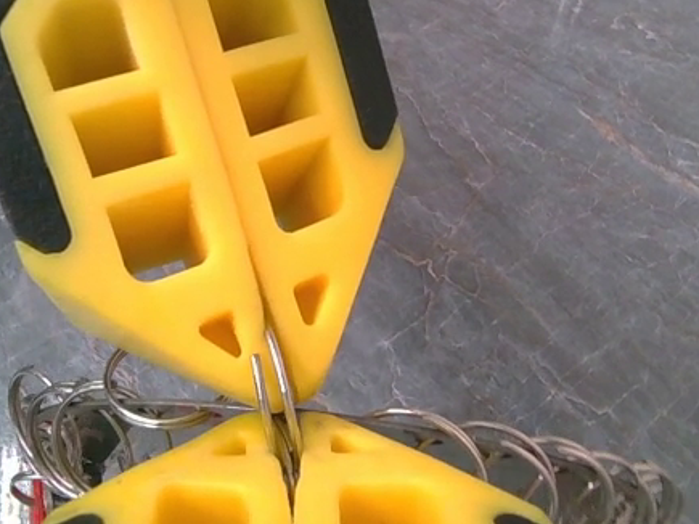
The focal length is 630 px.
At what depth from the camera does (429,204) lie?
1.176 ft

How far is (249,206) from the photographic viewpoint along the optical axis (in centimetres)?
8.0

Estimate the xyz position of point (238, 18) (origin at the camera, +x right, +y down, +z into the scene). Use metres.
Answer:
(-0.015, -0.034, 0.083)

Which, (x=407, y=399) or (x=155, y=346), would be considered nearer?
(x=155, y=346)

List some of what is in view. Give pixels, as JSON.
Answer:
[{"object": "keyring", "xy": [492, 460]}]

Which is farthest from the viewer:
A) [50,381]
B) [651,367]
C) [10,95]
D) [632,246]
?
[632,246]

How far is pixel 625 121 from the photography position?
0.409 meters

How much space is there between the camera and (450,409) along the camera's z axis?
286mm

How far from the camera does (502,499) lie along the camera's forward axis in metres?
0.070

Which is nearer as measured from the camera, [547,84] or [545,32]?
[547,84]

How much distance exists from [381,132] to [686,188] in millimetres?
345

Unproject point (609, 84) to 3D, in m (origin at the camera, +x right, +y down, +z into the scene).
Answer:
(0.177, -0.121, 0.433)

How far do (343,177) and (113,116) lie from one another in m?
0.031

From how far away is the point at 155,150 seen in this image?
0.266 feet

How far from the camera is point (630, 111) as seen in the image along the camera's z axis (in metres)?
0.415

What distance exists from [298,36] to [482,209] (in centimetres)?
29.0

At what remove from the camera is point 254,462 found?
76mm

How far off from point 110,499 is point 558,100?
410 mm
